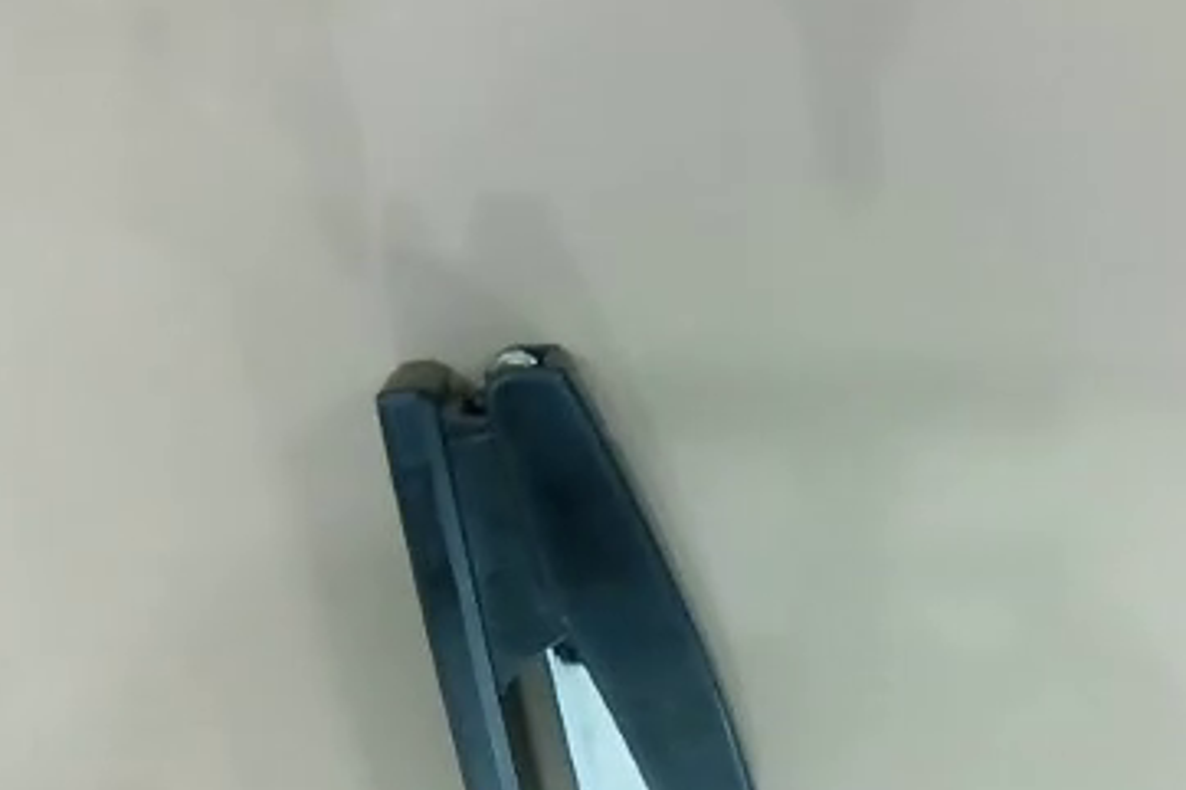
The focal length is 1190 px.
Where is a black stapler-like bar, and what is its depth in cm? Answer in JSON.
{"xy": [538, 562], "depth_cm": 19.7}
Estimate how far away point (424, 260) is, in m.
0.210
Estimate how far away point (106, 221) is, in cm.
20.3
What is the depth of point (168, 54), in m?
0.195
